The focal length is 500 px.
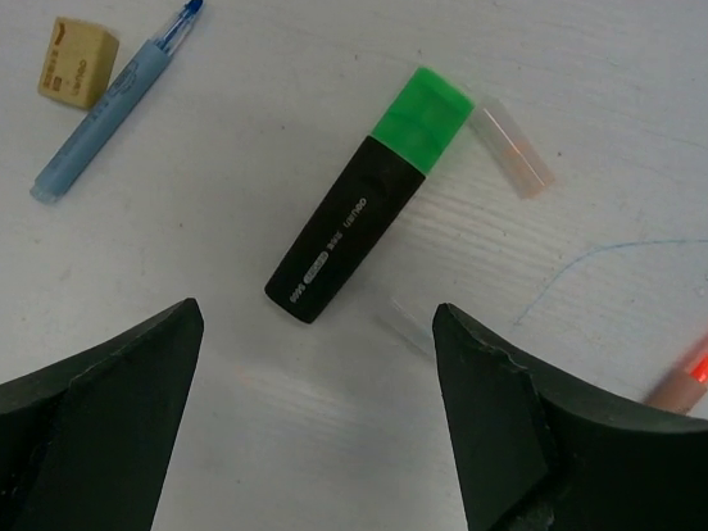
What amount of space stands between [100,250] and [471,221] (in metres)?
0.15

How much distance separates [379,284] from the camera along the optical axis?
0.20 meters

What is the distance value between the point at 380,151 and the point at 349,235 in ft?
0.11

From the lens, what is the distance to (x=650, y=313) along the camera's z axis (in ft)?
0.64

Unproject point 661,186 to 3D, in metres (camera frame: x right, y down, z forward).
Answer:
(0.117, -0.030, 0.194)

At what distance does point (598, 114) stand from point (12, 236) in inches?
9.75

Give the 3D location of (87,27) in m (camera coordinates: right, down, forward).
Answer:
(-0.106, -0.095, 0.193)

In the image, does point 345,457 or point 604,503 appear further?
point 345,457

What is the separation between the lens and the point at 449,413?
0.445ft

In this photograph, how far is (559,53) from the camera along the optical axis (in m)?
0.19

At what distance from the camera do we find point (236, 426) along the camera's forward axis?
209mm

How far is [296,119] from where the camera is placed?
20.2 cm

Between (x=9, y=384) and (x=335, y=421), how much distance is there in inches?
5.55

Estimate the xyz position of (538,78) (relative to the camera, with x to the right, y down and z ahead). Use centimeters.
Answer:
(7.1, -7.2, 19.5)

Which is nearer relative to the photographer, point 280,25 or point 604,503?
point 604,503

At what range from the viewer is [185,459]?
211mm

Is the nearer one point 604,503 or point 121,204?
point 604,503

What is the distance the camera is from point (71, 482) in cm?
7.8

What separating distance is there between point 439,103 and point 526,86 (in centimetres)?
4.0

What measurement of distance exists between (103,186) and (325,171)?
0.10 meters

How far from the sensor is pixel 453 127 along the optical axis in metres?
0.19
